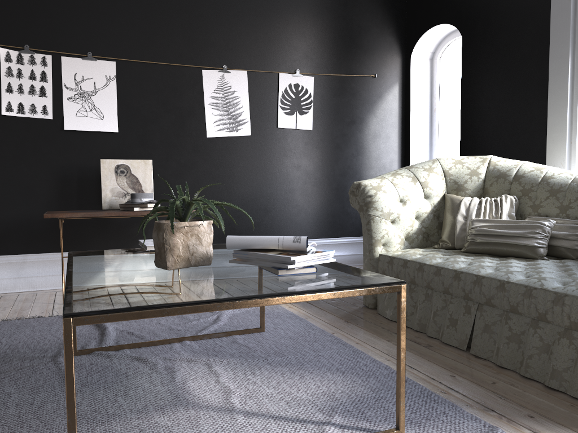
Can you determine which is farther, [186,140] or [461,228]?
[186,140]

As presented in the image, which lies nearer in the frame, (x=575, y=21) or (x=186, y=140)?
(x=575, y=21)

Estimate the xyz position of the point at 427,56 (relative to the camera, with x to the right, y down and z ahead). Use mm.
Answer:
(1609, -1982, 5833)

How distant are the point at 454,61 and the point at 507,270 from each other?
3.67 meters

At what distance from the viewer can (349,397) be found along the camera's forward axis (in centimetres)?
212

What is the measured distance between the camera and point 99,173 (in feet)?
15.1

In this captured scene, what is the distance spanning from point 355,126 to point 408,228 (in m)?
2.25

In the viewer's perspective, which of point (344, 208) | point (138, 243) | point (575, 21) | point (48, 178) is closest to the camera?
point (575, 21)

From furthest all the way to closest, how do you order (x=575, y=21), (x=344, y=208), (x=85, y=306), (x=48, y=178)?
(x=344, y=208) > (x=48, y=178) > (x=575, y=21) > (x=85, y=306)

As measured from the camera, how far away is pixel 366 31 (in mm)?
5612

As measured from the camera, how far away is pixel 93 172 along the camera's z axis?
4.60 metres

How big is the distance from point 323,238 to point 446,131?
74.4 inches

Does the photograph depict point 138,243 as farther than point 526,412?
Yes

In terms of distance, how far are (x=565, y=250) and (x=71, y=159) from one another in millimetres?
3990

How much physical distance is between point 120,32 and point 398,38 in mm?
3083

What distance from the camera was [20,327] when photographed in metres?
3.22

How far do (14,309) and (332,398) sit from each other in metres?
2.77

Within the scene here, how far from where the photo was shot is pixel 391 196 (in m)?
3.69

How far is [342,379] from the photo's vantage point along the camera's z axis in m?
2.31

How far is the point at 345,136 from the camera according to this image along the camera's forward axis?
18.4ft

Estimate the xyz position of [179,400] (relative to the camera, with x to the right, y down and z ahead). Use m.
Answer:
(-0.46, 0.73, 2.10)

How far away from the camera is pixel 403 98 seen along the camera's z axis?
5868mm

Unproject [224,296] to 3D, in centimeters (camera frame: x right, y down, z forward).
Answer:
(-19, 21, 151)
